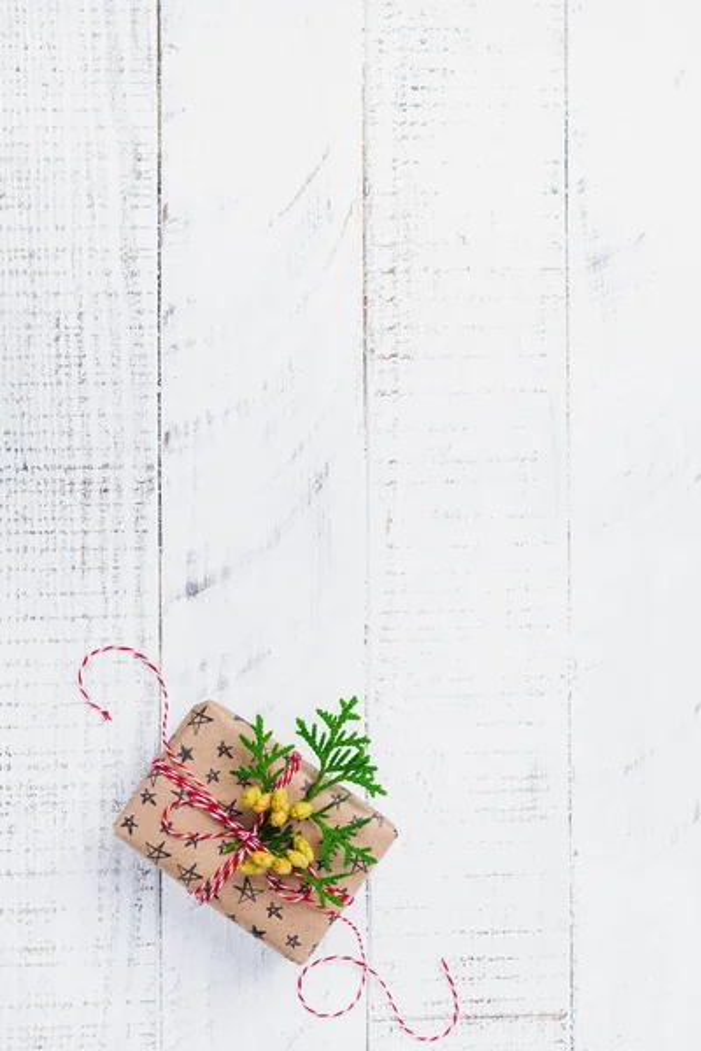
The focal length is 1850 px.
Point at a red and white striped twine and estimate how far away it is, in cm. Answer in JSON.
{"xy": [249, 845], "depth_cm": 88.0}
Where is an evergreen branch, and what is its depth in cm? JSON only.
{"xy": [339, 750], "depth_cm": 90.1}
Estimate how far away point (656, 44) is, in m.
0.944
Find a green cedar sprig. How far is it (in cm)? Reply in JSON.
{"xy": [332, 773], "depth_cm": 91.9}
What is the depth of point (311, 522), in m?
0.939
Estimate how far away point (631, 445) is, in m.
0.951
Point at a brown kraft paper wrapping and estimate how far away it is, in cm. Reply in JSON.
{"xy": [202, 859], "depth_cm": 88.9}
